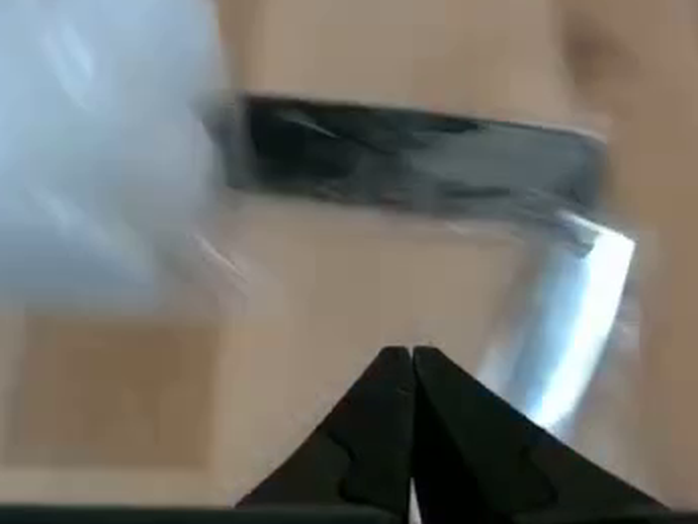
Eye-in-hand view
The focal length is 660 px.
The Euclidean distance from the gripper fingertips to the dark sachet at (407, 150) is 0.078 m.
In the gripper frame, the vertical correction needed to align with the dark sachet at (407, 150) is 0.022 m up.
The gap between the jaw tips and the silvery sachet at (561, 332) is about 0.055 m.
